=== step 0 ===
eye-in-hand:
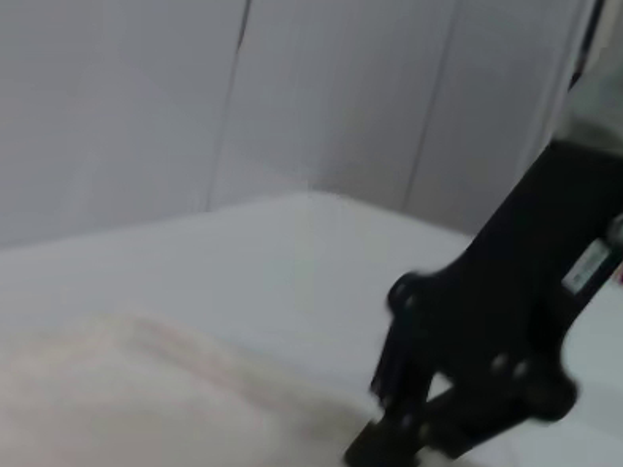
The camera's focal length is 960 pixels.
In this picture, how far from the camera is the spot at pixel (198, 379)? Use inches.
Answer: 17.8
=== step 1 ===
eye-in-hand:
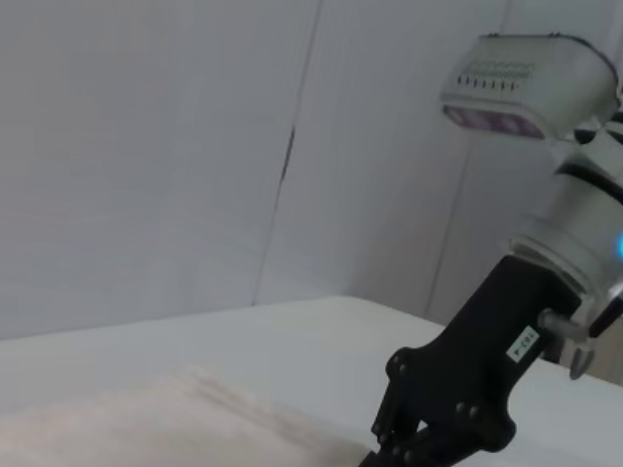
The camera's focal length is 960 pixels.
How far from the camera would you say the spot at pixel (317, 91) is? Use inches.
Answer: 33.2
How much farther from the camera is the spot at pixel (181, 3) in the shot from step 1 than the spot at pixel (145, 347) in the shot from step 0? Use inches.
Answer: 7.7
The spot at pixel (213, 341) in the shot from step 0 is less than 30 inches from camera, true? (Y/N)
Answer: Y
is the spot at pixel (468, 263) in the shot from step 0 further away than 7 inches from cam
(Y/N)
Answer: Y
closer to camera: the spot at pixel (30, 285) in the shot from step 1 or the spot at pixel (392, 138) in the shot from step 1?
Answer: spot at pixel (30, 285) in the shot from step 1
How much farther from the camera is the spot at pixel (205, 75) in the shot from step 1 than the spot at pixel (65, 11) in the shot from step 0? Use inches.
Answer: 7.2
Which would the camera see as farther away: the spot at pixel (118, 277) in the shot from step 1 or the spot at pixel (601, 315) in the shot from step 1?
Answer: spot at pixel (118, 277) in the shot from step 1
